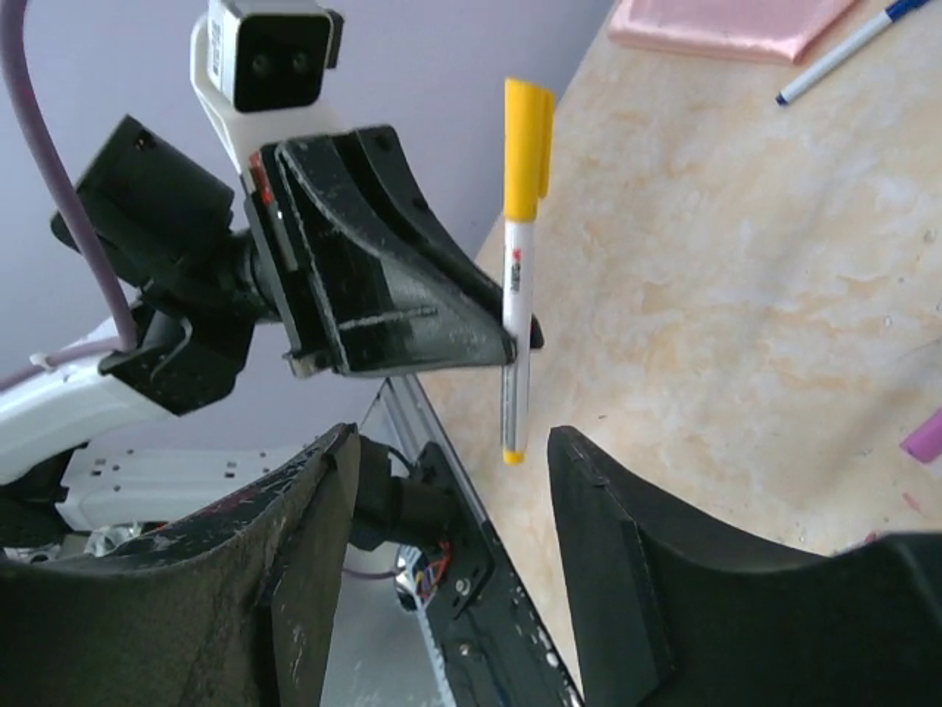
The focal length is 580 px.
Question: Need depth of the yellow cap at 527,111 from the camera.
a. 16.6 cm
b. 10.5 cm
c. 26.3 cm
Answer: a.

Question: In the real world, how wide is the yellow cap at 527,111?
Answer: 1.3 cm

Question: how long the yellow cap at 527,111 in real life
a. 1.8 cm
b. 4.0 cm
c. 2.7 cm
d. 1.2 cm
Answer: b.

